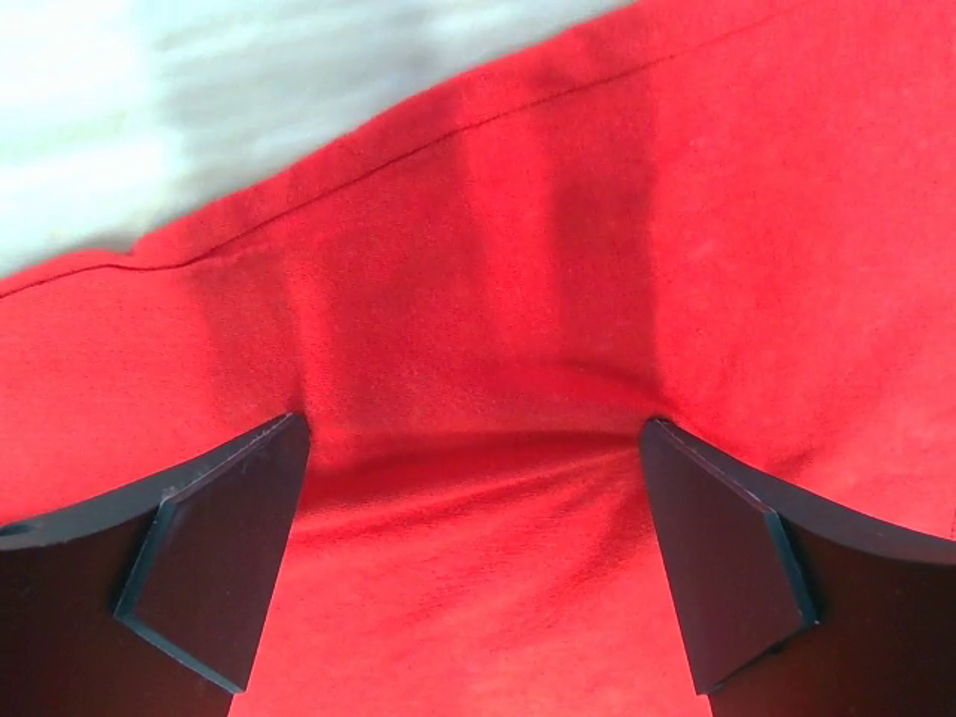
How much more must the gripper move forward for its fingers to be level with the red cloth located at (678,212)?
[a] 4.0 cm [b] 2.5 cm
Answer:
b
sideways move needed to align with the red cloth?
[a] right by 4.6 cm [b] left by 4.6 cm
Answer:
a
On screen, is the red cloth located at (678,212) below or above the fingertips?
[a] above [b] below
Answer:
a
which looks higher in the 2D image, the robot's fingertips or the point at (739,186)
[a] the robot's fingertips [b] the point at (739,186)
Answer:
b
